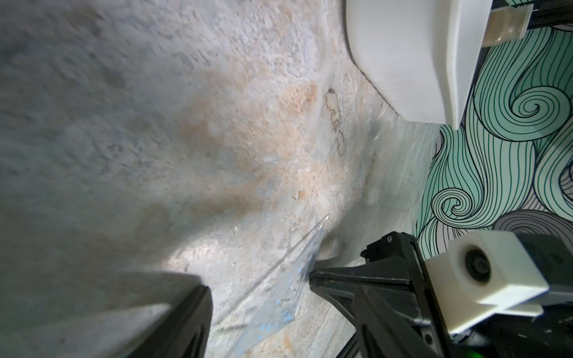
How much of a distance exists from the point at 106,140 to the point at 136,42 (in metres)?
0.029

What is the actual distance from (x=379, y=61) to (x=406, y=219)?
1.476 feet

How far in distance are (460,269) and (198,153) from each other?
172mm

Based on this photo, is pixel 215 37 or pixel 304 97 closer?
pixel 215 37

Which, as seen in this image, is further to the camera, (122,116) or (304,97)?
(304,97)

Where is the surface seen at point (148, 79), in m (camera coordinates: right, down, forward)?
(-0.044, -0.032, 0.065)

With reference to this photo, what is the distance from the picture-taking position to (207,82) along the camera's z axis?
0.261ft

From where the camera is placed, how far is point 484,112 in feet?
1.978

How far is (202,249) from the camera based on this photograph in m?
0.093

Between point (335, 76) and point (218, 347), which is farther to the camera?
point (335, 76)

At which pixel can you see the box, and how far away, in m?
(403,62), 0.130 m

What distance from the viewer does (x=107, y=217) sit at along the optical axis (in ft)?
0.212

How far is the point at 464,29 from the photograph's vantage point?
0.251 meters

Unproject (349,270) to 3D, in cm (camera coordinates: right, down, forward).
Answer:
(5.6, 7.0, 17.0)

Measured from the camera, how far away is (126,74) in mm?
61

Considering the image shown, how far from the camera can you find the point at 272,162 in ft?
0.377

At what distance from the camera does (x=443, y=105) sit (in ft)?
0.574

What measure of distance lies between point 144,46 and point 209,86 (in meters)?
0.023
